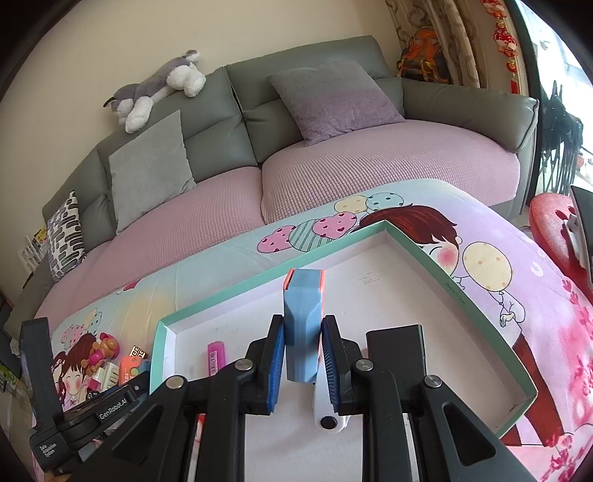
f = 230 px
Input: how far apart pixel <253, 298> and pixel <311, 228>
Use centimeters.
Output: 13.6 cm
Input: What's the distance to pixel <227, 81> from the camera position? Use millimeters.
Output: 765 mm
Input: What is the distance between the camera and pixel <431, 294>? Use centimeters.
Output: 19.0 cm
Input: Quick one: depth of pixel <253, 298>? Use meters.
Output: 0.249 m
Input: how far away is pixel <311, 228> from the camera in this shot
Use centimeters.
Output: 32.5 cm
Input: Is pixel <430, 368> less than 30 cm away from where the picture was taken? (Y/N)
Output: Y
